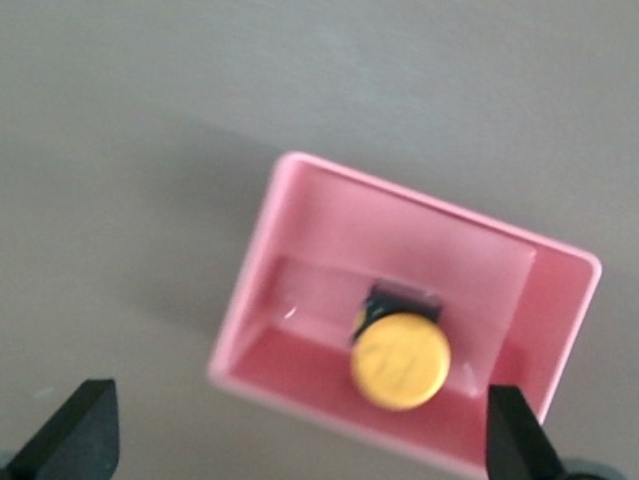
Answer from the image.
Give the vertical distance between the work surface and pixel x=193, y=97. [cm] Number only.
0.0

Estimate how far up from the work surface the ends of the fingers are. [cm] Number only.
17.3

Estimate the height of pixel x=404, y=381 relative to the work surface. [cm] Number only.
7.9

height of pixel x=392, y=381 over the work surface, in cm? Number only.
7.9

